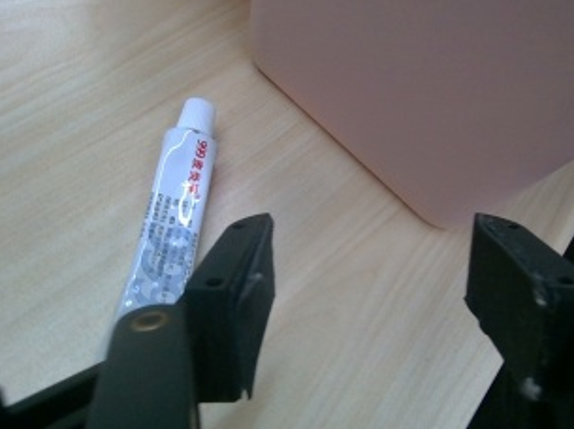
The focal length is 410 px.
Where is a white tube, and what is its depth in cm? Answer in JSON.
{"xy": [162, 266], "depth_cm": 14.3}
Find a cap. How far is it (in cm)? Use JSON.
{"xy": [198, 113], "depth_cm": 16.6}
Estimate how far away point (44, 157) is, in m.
0.16
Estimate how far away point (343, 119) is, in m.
0.19
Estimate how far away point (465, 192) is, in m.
0.17
